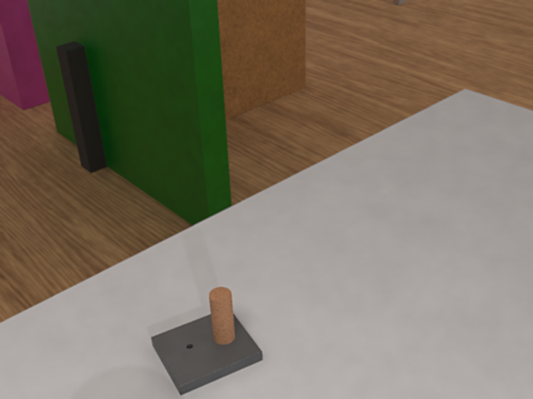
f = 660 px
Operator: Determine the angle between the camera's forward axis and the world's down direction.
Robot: approx. 57°
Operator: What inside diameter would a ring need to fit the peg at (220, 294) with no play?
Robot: approx. 1.9 centimetres
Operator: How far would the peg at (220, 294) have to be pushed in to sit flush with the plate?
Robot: approx. 4.8 centimetres
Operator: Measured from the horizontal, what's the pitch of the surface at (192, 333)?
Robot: approx. 0°
